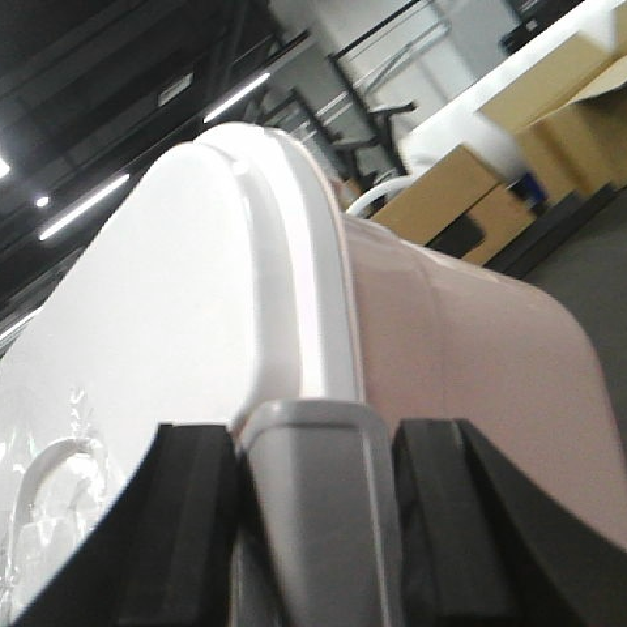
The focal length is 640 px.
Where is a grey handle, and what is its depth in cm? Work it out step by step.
Location: (314, 524)
Edges: (262, 523), (395, 507)
Size in pixels = √((395 − 262)² + (523 − 507)²) = 134 px
Real size ≈ 2.1 cm
Depth = focal length × real size ÷ size in pixels = 640 × 2.1 ÷ 134 = 10.0 cm
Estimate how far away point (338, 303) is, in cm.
13.8
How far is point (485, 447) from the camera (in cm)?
9.8
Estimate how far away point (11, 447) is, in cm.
24.7
